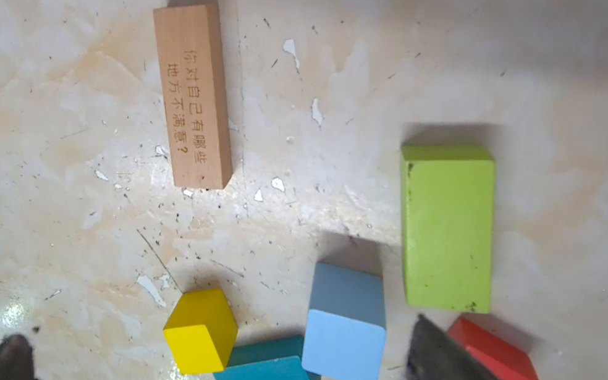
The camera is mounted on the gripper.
**Find the depth of pixel (x=600, y=83). Answer in millimetres. Return JSON.**
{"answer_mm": 163}

**Find the depth of pixel (x=468, y=162). Answer in millimetres. Return JSON.**
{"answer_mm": 165}

**Find the depth of pixel (x=359, y=263). Answer in millimetres. Return JSON.**
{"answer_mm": 204}

